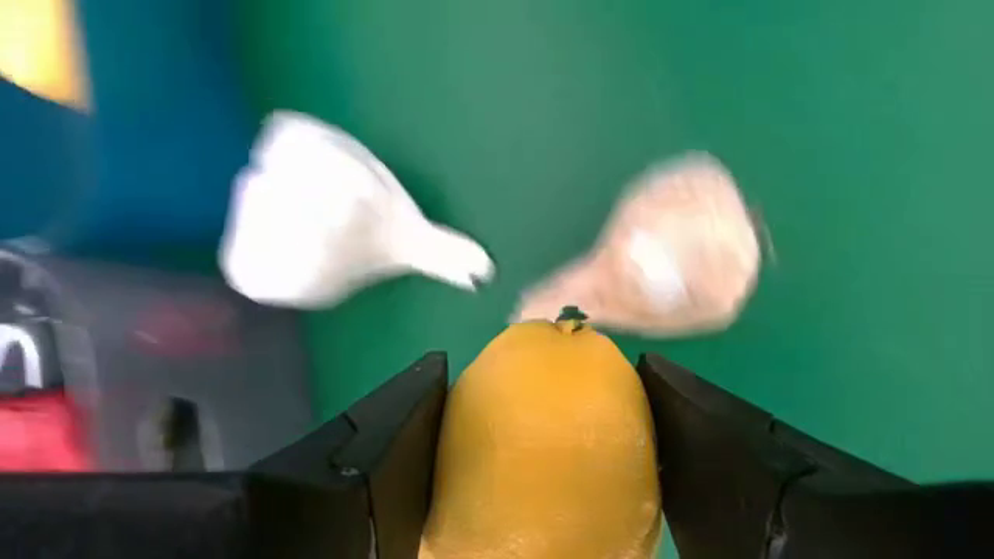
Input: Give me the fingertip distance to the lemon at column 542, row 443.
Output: 3.2 centimetres, roughly.
